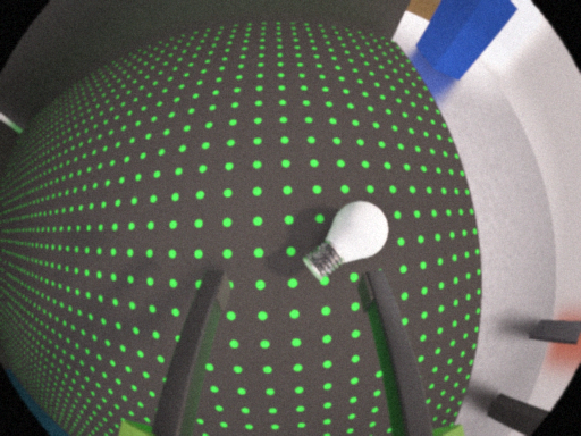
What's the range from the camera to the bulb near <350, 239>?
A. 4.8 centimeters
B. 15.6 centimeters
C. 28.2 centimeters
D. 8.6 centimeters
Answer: B
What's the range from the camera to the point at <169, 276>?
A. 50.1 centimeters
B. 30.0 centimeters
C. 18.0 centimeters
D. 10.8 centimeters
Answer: C
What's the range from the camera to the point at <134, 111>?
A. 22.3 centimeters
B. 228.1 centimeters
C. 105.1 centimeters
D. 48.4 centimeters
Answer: A
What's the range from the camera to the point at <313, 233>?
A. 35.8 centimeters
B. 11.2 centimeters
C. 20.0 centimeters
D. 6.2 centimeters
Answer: C
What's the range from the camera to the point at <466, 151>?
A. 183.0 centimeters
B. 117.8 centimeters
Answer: B
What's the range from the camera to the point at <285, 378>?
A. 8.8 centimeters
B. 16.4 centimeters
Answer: B
